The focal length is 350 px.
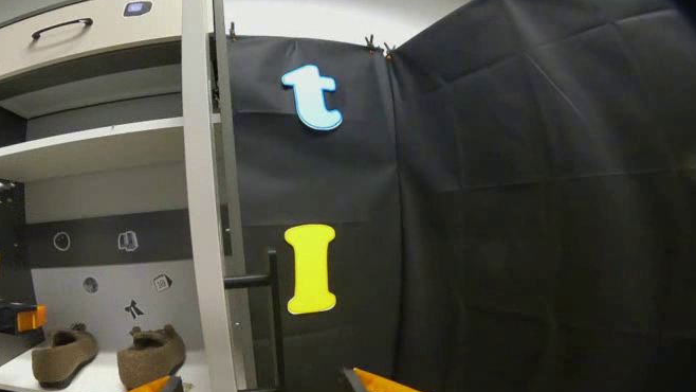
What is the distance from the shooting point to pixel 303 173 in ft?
3.63

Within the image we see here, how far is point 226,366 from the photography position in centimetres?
16.2

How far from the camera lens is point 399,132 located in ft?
4.13

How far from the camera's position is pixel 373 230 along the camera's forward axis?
119.0cm

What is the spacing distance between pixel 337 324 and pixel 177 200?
0.75m

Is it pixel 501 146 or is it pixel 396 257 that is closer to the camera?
pixel 501 146

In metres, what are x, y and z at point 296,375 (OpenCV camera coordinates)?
(-0.142, 0.703, 1.016)

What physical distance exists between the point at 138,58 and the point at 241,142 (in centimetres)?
59.3

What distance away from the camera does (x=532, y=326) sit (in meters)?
0.74

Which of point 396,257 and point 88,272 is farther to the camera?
point 396,257

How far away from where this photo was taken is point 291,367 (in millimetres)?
1012

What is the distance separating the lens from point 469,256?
3.152 ft

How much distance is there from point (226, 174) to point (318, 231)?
0.73 meters

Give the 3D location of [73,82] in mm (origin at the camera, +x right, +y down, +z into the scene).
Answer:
(-467, -257, 428)

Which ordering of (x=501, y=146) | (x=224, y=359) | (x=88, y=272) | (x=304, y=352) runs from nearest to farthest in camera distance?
(x=224, y=359), (x=88, y=272), (x=501, y=146), (x=304, y=352)

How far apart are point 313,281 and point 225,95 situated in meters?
0.82

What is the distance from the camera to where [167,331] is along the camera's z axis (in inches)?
19.58
